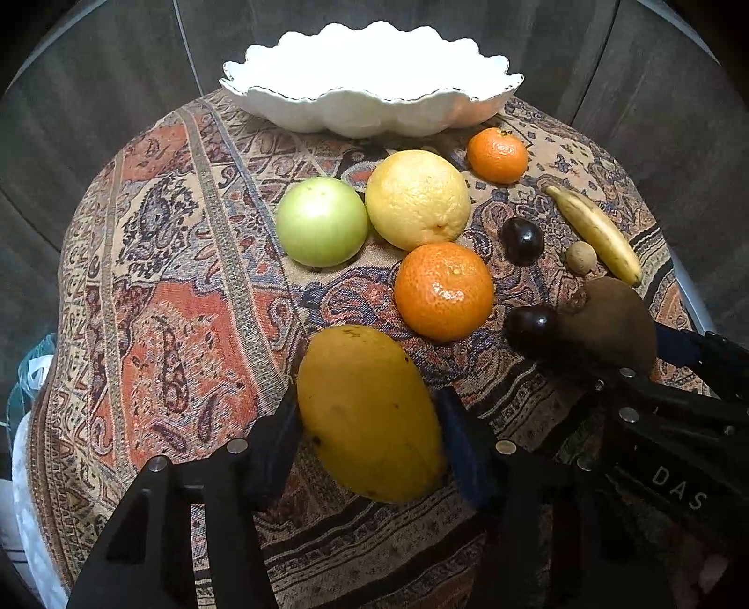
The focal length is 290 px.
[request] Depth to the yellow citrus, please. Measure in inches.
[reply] 4.8 inches.
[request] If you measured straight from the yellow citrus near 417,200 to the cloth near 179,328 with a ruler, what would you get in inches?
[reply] 5.7 inches.
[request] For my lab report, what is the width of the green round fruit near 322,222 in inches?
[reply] 1.8 inches.
